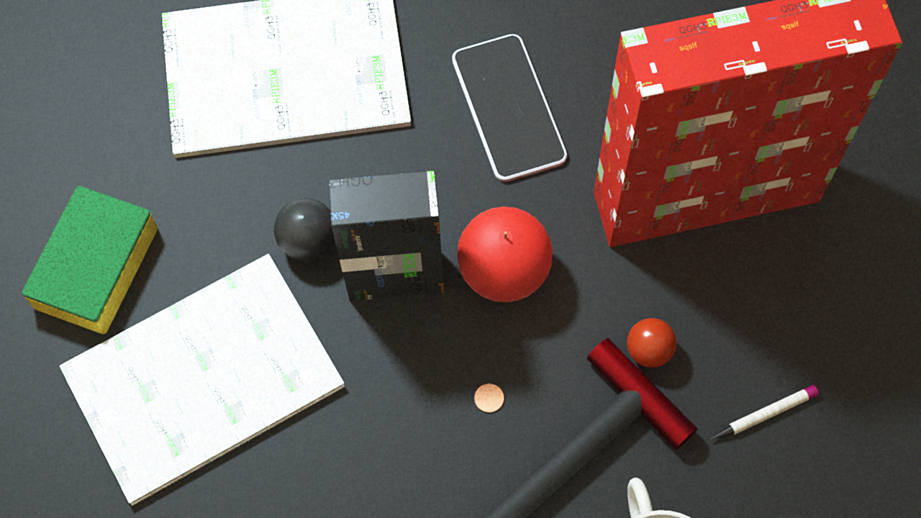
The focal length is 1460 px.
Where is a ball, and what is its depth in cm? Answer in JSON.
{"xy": [304, 229], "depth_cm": 128.1}
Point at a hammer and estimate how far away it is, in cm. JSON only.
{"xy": [599, 431], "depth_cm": 123.8}
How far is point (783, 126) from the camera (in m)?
1.170
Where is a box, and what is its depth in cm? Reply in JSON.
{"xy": [736, 112], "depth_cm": 112.5}
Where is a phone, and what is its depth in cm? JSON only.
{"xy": [509, 108], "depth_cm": 137.5}
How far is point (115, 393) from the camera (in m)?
1.272
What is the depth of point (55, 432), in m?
1.271
